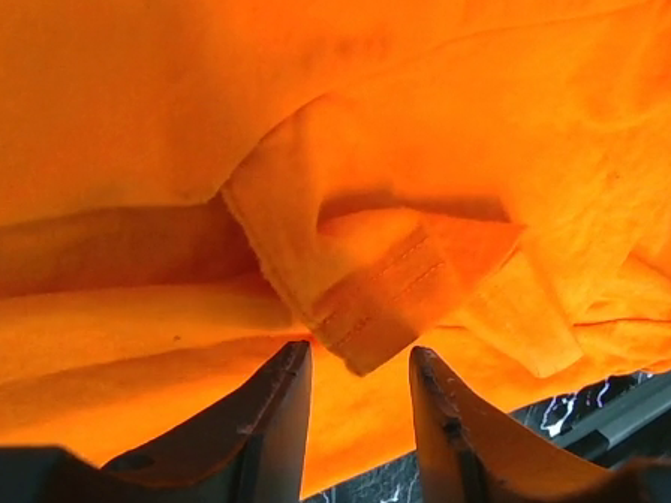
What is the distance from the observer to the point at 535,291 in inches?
7.84

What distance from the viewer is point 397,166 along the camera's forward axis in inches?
5.86

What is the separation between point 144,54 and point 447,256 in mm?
83

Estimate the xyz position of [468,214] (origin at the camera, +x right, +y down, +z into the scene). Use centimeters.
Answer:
(4.0, -1.1, 17.3)

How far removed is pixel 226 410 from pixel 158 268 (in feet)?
0.16

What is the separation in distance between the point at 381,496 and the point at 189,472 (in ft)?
0.63

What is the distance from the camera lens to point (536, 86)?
0.16m

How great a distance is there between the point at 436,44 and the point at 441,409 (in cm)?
8.4

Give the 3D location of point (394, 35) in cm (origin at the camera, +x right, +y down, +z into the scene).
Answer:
(1.3, -4.7, 12.9)

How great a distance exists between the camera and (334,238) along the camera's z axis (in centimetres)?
13.4

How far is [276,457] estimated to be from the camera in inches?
4.16

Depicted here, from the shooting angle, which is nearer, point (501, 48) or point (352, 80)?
point (352, 80)

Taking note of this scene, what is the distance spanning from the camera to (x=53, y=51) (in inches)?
4.10

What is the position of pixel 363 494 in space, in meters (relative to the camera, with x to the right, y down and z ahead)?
(0.011, 0.100, 0.234)

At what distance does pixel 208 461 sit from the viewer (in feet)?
0.24

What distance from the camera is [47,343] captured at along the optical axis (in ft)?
0.42

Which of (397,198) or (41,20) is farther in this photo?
(397,198)

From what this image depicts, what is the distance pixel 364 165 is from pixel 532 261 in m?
0.09

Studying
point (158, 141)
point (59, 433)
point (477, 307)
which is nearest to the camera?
point (158, 141)

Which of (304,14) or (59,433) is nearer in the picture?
(304,14)

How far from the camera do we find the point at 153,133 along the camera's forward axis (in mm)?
114

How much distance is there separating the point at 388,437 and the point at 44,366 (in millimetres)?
121

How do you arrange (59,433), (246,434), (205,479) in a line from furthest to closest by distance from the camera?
(59,433), (246,434), (205,479)
